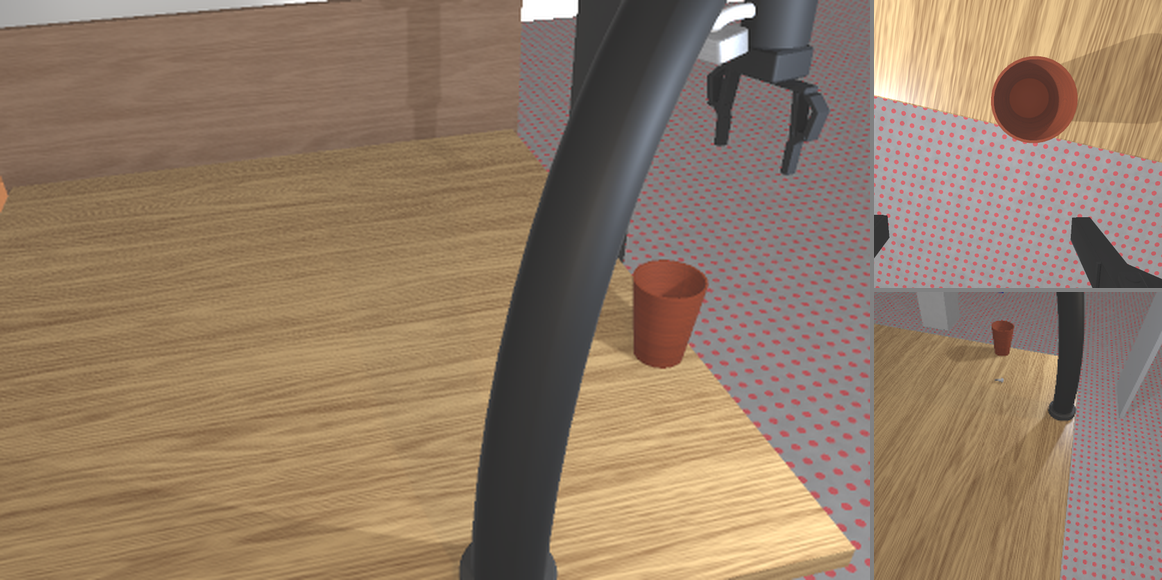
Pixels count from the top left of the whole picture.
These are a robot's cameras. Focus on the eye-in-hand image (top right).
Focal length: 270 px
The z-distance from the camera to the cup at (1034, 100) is 380 mm.
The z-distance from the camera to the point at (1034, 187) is 1337 mm.
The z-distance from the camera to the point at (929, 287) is 1449 mm.
